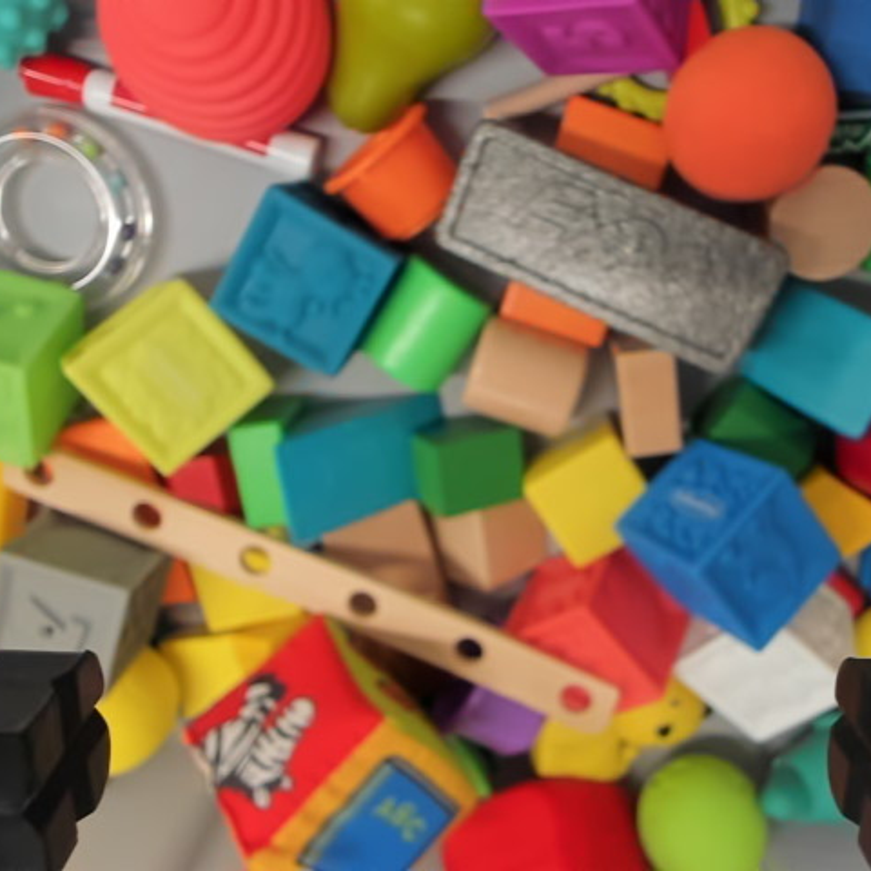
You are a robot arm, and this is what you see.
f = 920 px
What is the distance between the orange ball @ 748,113 and the blue block @ 726,539, measured point to point (mm)? -> 153 millimetres
Please, the length of the grey eraser (mm)? -> 129 millimetres
Which is at a greater distance from the camera, the red block @ 616,619 or the orange ball? -> the red block
